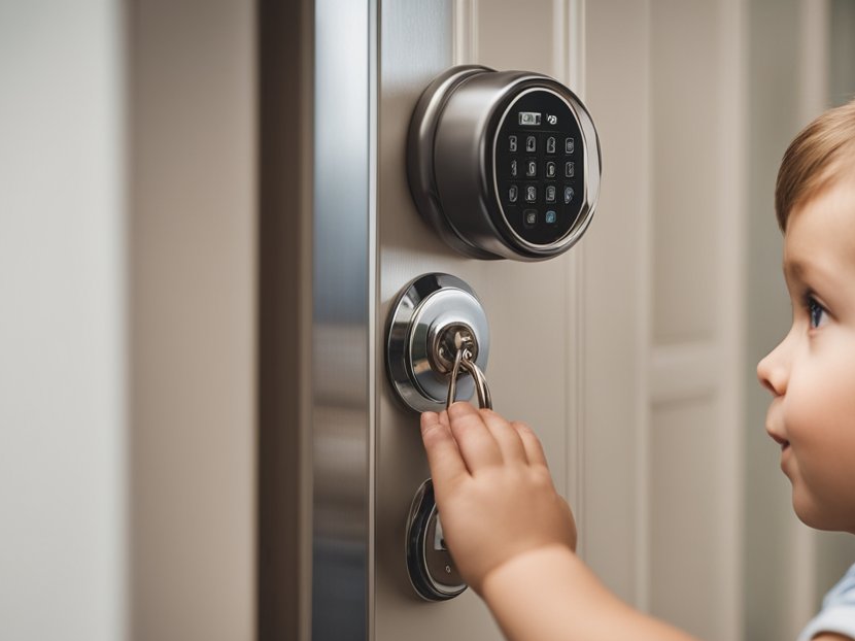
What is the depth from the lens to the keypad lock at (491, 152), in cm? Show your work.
Opposite edges: (405, 163), (600, 163)
Physical span across the view ≈ 9.8 cm
Apparent span = 600 - 405 = 195 px
Focal length ≈ 1010 px
Distance from the camera = focal length × physical span / apparent span = 1010 × 9.8 / 195 = 50.8 cm
